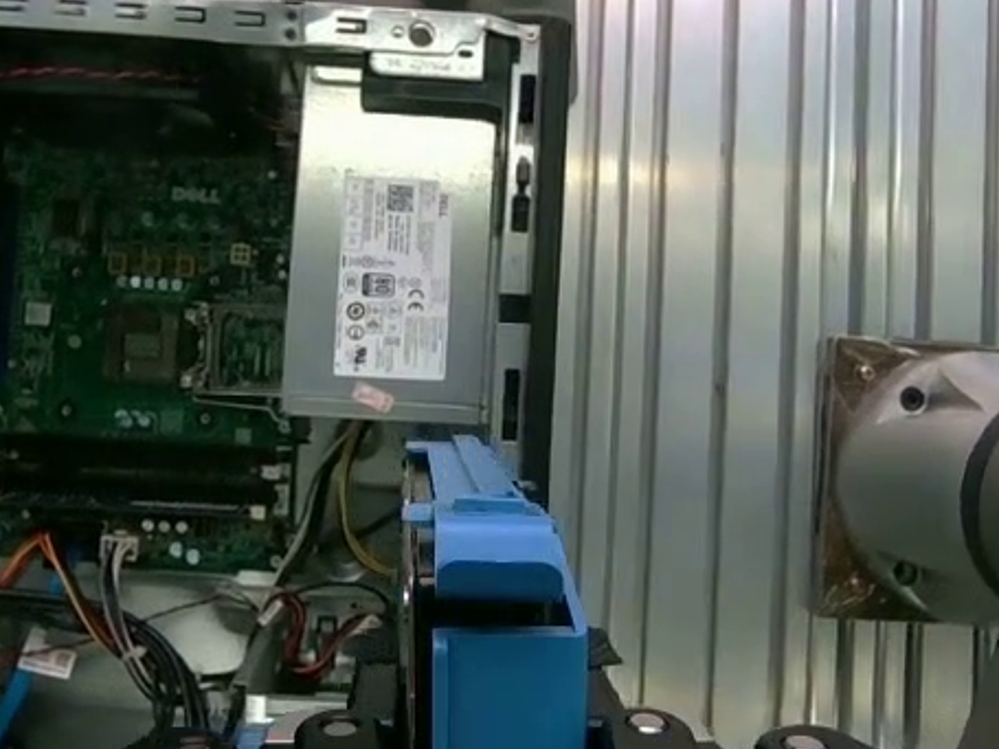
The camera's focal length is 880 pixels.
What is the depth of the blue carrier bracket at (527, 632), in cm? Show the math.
Real size ≈ 2.1 cm
Edges: (432, 641), (586, 628)
Size in the image = √((586 - 432)² + (641 - 628)²) = 155 px
Depth = focal length × real size / size in the image = 880 × 2.1 / 155 = 11.9 cm
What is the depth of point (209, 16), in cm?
32.3
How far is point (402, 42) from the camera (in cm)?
32.6
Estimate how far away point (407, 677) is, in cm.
12.4
